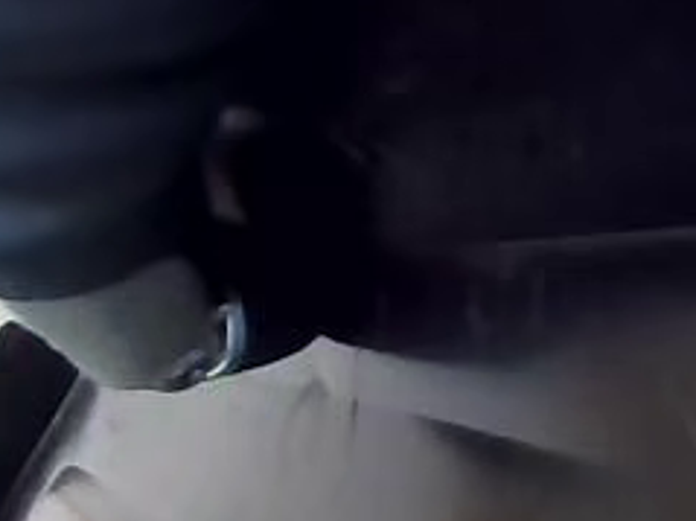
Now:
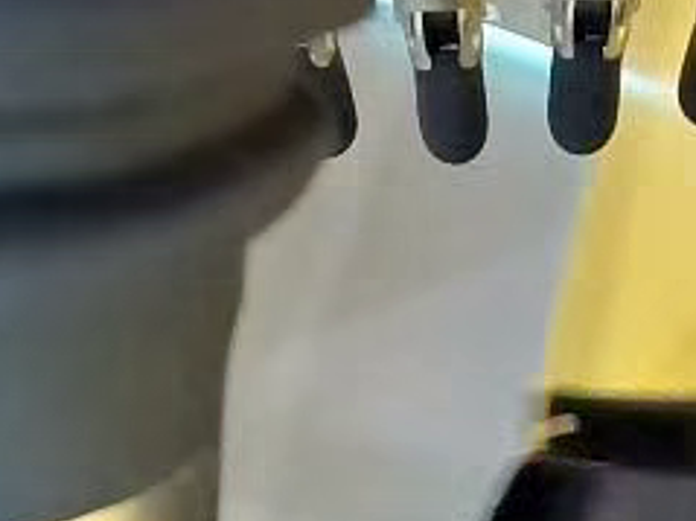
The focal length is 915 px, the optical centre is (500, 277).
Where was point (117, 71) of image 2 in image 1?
on the gripper
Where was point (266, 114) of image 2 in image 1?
on the gripper
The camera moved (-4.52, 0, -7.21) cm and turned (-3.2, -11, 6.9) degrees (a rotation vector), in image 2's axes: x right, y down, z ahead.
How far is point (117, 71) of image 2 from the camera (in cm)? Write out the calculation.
Same point in image 1: it moves with the camera, so can't triangulate
Depth ≈ 5.2 cm
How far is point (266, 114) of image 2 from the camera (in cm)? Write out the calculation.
Same point in image 1: it moves with the camera, so can't triangulate
Depth ≈ 6.4 cm
